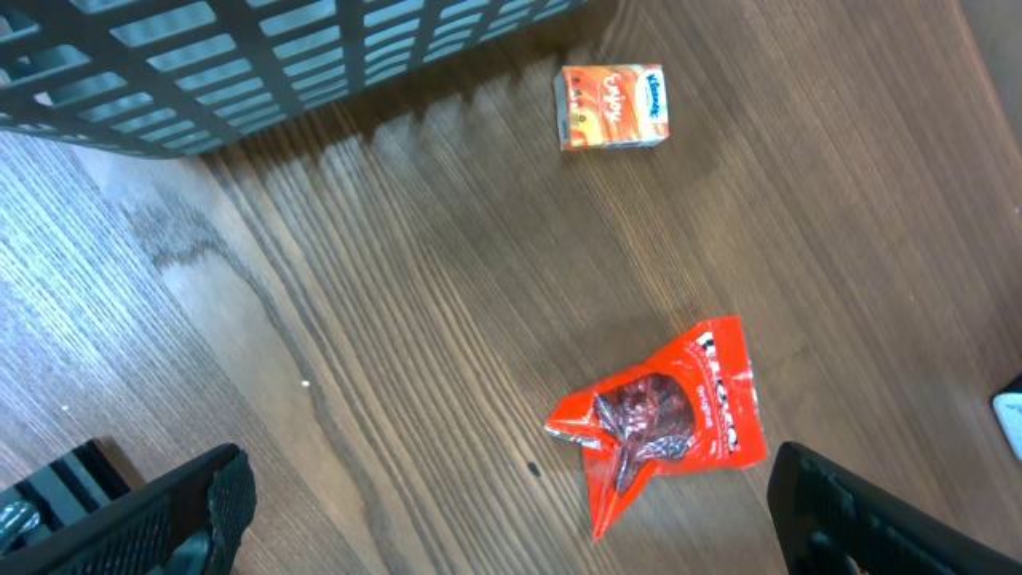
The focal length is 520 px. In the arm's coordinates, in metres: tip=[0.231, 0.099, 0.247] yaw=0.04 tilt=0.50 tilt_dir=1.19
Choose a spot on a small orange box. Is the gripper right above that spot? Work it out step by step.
Small orange box: at (612, 96)
Where the gripper would land: (424, 338)
Offset right in the image ≈ 0.121 m
Offset up in the image ≈ 0.163 m
Image right, in the arm's axes = (cos(yaw), sin(yaw)) = (cos(0.04), sin(0.04)) = (0.999, 0.040)
Image up, in the arm's axes = (-sin(yaw), cos(yaw)) = (-0.040, 0.999)
Move = offset right * image right + offset up * image up = 0.121 * (0.999, 0.040) + 0.163 * (-0.040, 0.999) = (0.114, 0.168) m
Goal = tip + move = (0.231, 0.099) + (0.114, 0.168) = (0.345, 0.267) m
Distance to move = sqrt(0.114^2 + 0.168^2) = 0.203 m
Lined up (within 0.02 m)? 0.203 >= 0.02, so no
